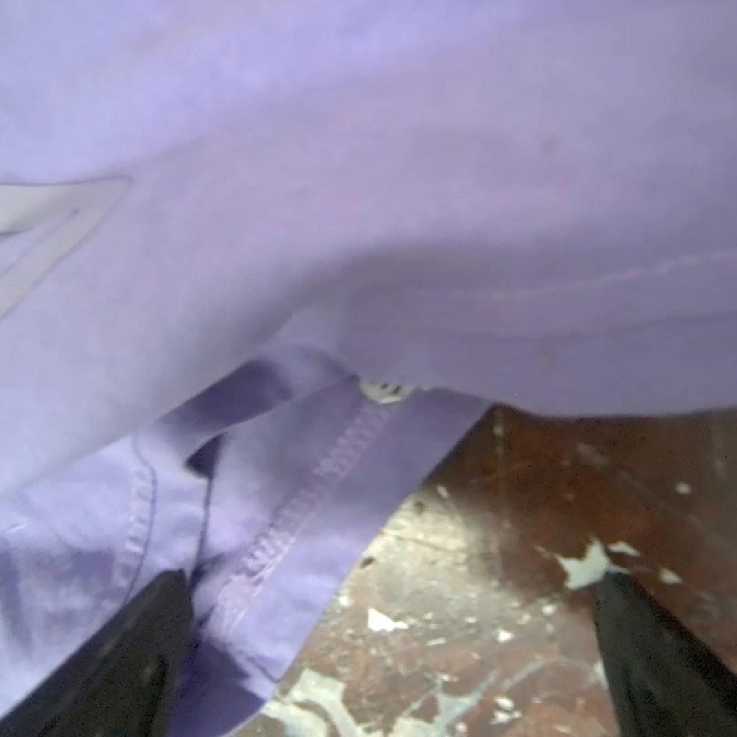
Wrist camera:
Q1. Is the stitched hem at pixel (286, 540) less than 0.05 meters from where the fingers end? Write 1 for yes and 0 for no.
A1. 1

